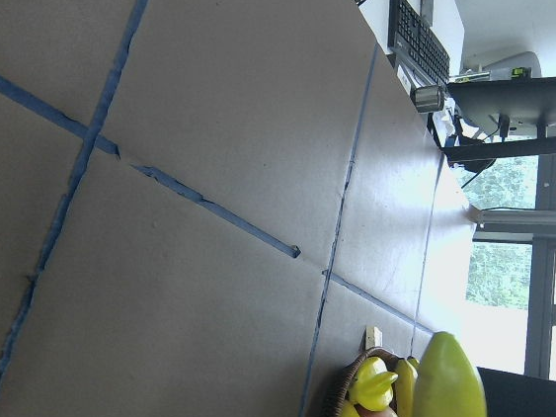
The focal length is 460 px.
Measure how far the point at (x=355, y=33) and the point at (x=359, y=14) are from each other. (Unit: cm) 3.7
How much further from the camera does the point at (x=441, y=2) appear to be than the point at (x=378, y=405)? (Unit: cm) 78.2
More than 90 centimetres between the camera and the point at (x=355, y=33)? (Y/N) N.
